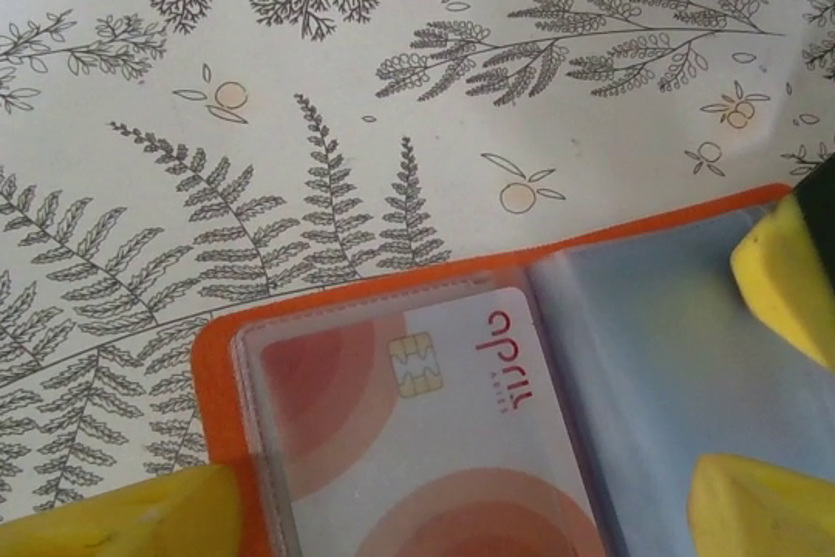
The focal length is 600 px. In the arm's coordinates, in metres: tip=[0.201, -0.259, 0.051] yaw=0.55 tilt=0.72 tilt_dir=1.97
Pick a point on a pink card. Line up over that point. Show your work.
Pink card: pixel (418, 469)
Spot straight below the gripper: (448, 478)
Error right in the image ≈ -0.006 m
Error up in the image ≈ 0.001 m
Image right, in the arm's axes = (cos(yaw), sin(yaw)) = (cos(0.55), sin(0.55)) = (0.853, 0.523)
Image up, in the arm's axes = (-sin(yaw), cos(yaw)) = (-0.523, 0.853)
Move = error right × image right + error up × image up = -0.006 × (0.853, 0.523) + 0.001 × (-0.523, 0.853) = (-0.006, -0.002) m
New position = tip + move = (0.201, -0.259) + (-0.006, -0.002) = (0.195, -0.261) m
Distance to move = √((-0.006)² + (-0.002)²) = 0.006 m
Lined up before moving (within 0.02 m)? 0.006 < 0.02, so yes
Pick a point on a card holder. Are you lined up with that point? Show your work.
Card holder: pixel (650, 361)
Spot straight below the gripper: (448, 478)
Error right in the image ≈ 0.044 m
Error up in the image ≈ 0.022 m
Image right, in the arm's axes = (cos(yaw), sin(yaw)) = (cos(0.55), sin(0.55)) = (0.853, 0.523)
Image up, in the arm's axes = (-sin(yaw), cos(yaw)) = (-0.523, 0.853)
Move = error right × image right + error up × image up = 0.044 × (0.853, 0.523) + 0.022 × (-0.523, 0.853) = (0.026, 0.042) m
New position = tip + move = (0.201, -0.259) + (0.026, 0.042) = (0.227, -0.217) m
Distance to move = √(0.026² + 0.042²) = 0.049 m
Lined up (within 0.02 m)? 0.049 ≥ 0.02, so no
